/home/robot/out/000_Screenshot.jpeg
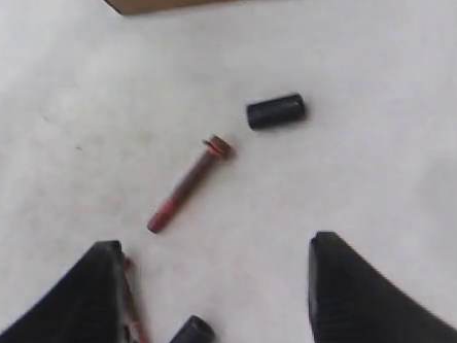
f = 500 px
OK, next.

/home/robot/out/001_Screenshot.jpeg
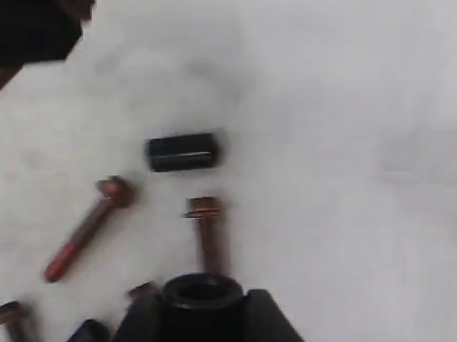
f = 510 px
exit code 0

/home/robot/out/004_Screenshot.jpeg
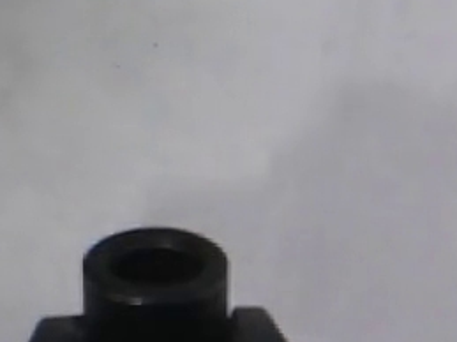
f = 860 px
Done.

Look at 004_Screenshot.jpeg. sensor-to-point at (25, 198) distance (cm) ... 21.6
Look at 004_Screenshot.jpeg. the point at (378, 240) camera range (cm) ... 22.1
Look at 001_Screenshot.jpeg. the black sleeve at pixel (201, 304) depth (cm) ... 10.0
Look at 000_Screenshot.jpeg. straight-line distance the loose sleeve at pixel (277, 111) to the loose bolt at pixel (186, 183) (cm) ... 7.8
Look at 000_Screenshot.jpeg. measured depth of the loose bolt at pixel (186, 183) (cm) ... 34.6
